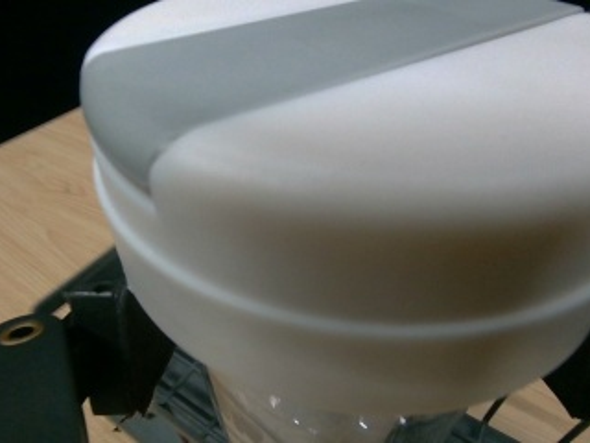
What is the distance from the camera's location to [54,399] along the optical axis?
0.169 feet

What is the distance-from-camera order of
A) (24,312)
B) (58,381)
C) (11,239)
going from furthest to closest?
(11,239), (24,312), (58,381)

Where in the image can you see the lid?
(388, 174)

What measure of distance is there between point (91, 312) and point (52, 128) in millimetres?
506

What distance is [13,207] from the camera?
14.76 inches

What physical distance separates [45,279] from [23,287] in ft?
0.05

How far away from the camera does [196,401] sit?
0.22m

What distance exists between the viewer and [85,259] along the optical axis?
32.5cm

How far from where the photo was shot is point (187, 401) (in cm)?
22.2

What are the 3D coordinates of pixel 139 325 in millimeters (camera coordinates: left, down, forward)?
(28, 19, 73)

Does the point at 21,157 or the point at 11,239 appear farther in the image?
the point at 21,157

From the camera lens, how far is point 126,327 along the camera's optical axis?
0.228ft

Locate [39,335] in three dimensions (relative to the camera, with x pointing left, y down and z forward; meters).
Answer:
(0.040, 0.018, 0.063)

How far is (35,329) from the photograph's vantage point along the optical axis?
2.52 inches

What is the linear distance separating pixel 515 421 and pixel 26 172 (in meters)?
0.48

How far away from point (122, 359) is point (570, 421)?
258mm

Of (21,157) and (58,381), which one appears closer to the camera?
(58,381)

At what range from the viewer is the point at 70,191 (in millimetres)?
392
